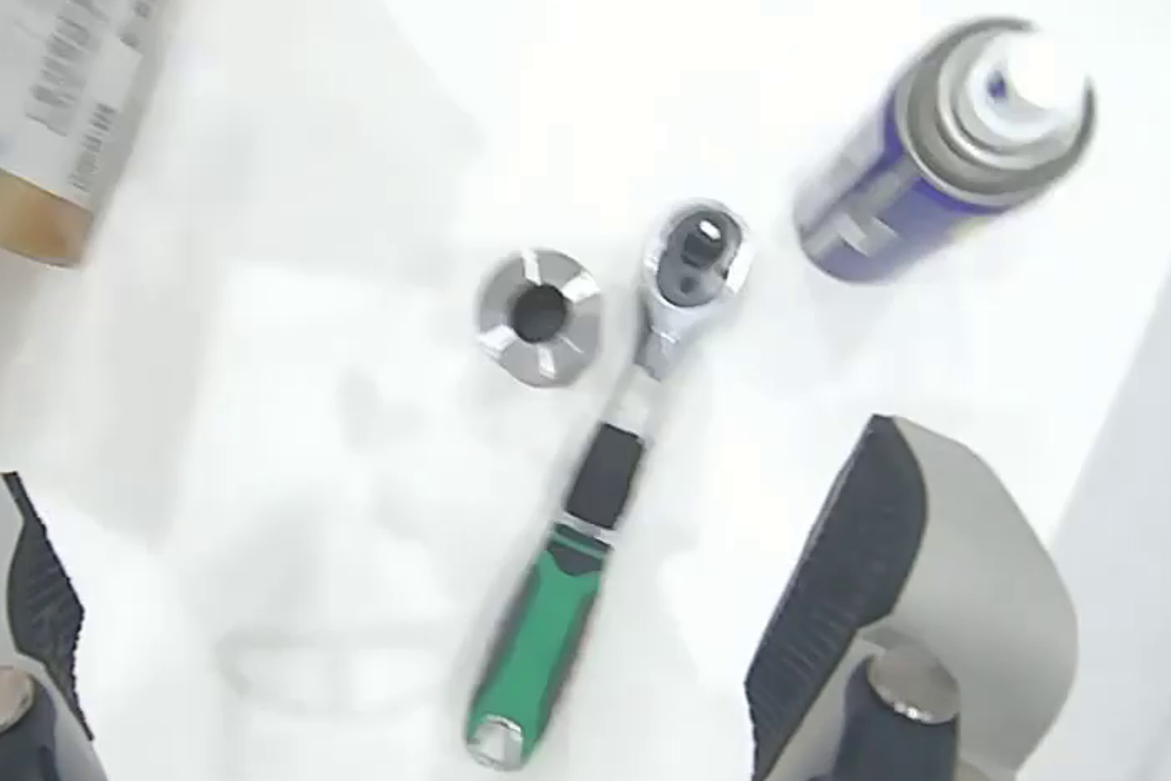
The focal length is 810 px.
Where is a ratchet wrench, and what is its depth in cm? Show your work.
Pixel: (698, 259)
Opposite edges: (477, 759), (720, 207)
Span in the image = √((720 − 477)² + (759 − 207)²) = 603 px
True span ≈ 19.7 cm
Distance = focal length × true span / span in the image = 810 × 19.7 / 603 = 26.5 cm
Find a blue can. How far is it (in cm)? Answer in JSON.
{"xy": [986, 117], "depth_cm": 17.1}
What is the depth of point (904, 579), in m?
0.079
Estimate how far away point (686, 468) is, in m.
0.282
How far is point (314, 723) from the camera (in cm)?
29.7
